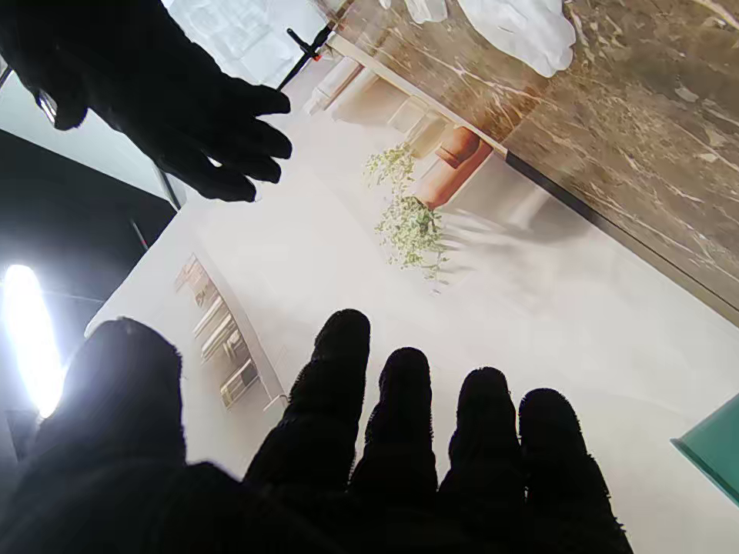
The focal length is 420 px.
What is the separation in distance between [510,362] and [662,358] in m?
0.195

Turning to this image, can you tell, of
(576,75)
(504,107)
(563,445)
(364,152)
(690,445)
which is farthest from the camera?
(364,152)

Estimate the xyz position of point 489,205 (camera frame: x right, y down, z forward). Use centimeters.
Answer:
(20.5, -12.3, 72.4)

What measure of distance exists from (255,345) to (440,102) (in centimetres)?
63.4

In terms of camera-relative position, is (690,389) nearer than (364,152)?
Yes

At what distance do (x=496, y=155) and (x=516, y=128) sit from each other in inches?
8.20

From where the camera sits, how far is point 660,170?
33.5cm

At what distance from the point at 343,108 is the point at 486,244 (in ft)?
1.737

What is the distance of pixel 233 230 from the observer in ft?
3.657

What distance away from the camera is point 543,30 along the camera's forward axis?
28.5 centimetres

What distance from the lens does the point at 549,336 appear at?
2.065ft

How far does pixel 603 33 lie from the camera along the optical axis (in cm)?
25.2

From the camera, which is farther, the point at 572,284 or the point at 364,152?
the point at 364,152

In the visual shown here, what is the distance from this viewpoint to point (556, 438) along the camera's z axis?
113mm

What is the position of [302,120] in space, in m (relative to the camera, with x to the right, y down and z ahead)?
(-0.171, -0.404, 1.090)

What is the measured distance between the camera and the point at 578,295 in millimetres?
617

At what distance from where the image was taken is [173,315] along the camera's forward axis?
115.9cm

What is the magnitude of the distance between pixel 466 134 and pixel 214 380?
2.559 feet

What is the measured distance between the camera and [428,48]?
53.8 centimetres

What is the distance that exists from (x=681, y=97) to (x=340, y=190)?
744mm

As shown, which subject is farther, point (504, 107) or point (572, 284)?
point (572, 284)

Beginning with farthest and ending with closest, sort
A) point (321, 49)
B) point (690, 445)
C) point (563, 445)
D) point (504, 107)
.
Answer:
point (321, 49)
point (504, 107)
point (690, 445)
point (563, 445)

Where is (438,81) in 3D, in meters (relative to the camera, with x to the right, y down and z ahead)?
(0.101, -0.287, 0.621)
